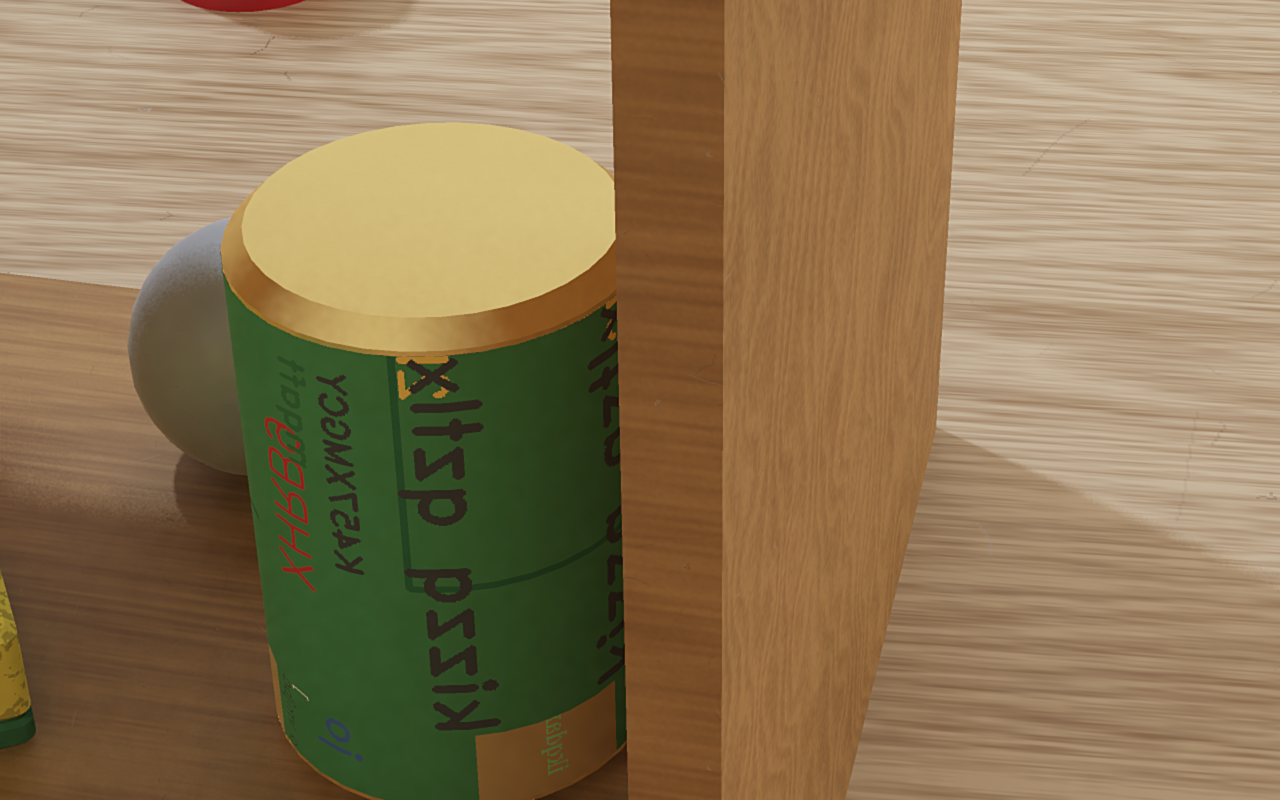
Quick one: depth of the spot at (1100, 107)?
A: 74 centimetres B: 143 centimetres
A: 74 centimetres
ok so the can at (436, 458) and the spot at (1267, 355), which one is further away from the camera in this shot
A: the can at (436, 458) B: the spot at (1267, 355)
B: the spot at (1267, 355)
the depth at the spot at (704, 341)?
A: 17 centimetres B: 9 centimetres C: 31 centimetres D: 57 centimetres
C: 31 centimetres
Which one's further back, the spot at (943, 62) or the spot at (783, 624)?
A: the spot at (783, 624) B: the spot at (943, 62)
B: the spot at (943, 62)
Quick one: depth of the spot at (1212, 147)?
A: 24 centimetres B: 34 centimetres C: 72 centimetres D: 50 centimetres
C: 72 centimetres
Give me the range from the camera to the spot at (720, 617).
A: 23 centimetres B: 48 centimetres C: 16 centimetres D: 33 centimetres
D: 33 centimetres
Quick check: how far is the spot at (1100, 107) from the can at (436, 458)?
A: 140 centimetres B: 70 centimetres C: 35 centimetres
C: 35 centimetres
